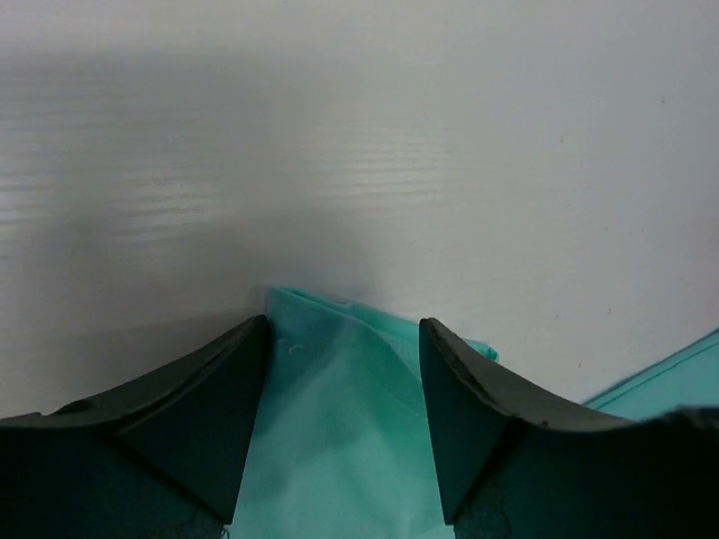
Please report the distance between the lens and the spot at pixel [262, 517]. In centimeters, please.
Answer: 15.7 centimeters
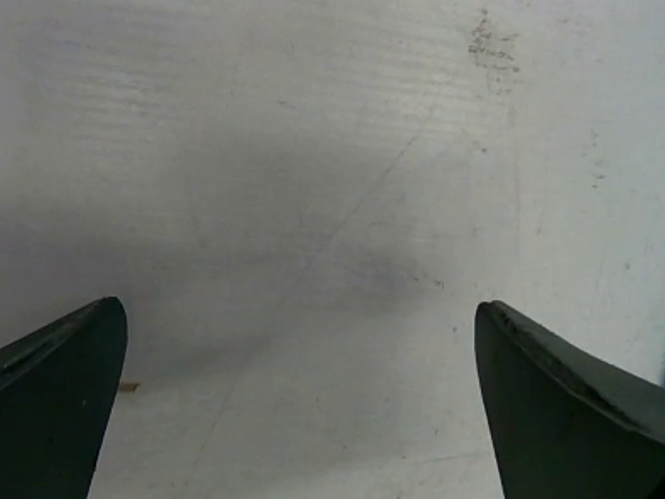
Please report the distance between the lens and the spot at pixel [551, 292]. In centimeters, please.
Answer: 21.0 centimeters
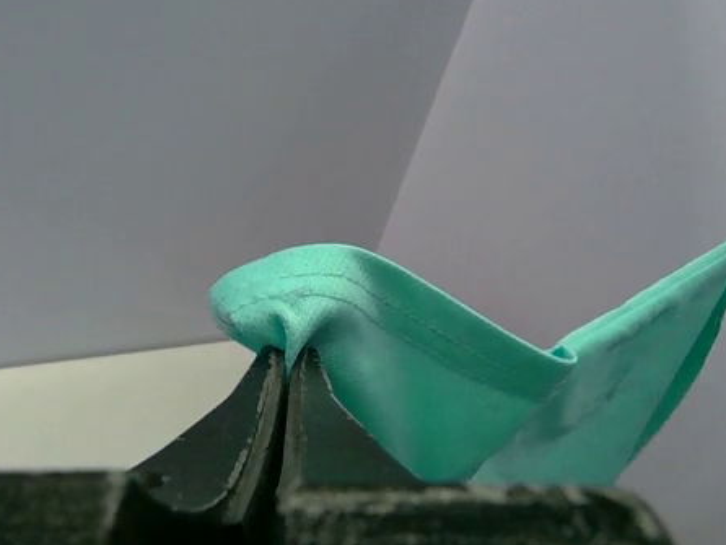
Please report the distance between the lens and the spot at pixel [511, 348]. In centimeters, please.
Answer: 18.6 centimeters
